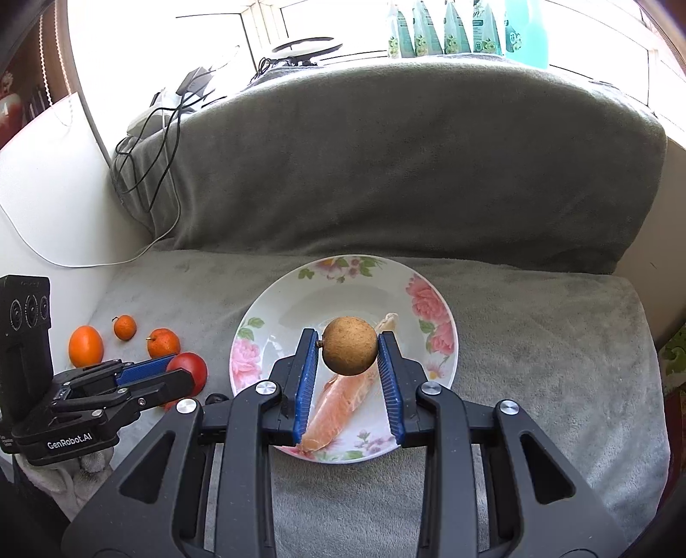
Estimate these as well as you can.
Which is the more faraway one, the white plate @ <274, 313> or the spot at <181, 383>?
the white plate @ <274, 313>
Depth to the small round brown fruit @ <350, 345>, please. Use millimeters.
107 millimeters
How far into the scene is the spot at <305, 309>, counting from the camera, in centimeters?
24.1 centimeters
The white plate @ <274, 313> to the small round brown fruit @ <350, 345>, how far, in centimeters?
14.3 centimeters
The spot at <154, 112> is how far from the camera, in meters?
0.261 meters
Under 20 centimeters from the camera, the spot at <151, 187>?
no
